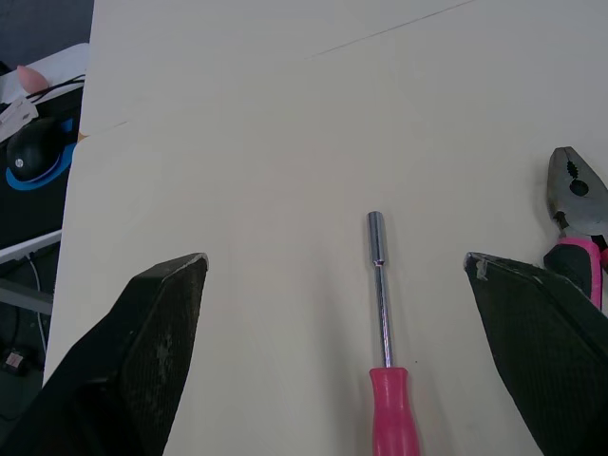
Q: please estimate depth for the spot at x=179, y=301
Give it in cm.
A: ~7.9 cm
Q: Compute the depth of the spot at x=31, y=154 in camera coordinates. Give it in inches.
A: ~19.0 in
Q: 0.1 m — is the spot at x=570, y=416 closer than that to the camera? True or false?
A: true
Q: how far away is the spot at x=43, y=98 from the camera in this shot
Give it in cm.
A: ~53.9 cm
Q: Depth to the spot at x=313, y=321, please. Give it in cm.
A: ~21.3 cm
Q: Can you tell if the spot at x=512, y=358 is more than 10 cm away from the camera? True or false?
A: false
